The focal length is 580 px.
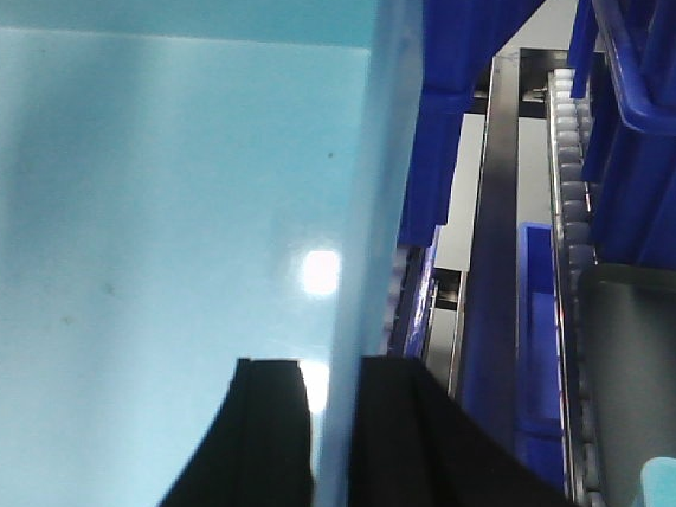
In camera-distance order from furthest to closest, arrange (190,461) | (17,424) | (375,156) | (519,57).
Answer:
(519,57), (17,424), (375,156), (190,461)

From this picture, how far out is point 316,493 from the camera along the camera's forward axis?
91mm

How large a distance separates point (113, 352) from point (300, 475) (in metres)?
0.162

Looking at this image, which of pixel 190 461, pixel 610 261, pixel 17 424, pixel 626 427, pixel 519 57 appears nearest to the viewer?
pixel 190 461

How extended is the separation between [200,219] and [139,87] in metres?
0.061

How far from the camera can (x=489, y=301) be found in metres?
0.493

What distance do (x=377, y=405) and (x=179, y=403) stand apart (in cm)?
14.2

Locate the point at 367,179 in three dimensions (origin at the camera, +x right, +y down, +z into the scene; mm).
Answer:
(6, -14, 114)

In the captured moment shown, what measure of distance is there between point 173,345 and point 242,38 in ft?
0.413

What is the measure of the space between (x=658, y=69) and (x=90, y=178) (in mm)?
386

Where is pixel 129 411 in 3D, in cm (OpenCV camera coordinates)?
(-7.8, 5.9, 22.1)

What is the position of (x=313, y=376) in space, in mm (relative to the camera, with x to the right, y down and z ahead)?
(-9, 44, 212)

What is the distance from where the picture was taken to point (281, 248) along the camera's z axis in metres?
0.223

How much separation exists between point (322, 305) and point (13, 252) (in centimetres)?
12.4

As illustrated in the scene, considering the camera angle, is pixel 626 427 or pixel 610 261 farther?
pixel 610 261

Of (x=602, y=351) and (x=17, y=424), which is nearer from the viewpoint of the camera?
(x=17, y=424)

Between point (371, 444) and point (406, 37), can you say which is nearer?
point (371, 444)

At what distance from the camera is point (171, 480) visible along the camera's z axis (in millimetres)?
219

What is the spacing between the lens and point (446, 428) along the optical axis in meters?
0.089

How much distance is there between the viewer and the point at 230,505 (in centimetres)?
7.5

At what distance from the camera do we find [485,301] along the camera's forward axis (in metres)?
0.493

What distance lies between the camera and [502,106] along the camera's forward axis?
74.8 centimetres

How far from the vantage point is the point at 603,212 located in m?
0.532
